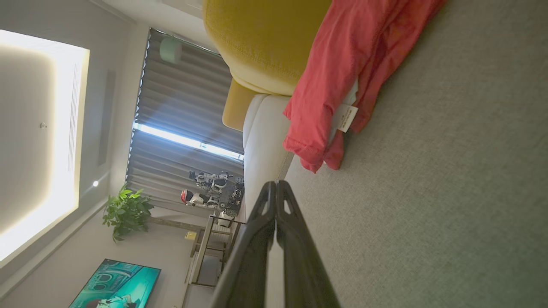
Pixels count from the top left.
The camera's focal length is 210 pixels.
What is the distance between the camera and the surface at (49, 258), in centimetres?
243.4
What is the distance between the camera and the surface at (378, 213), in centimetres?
18.0
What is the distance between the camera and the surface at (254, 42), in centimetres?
49.1
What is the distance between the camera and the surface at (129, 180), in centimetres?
390.0
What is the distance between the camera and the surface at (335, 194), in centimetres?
24.1
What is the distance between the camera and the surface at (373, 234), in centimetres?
17.9
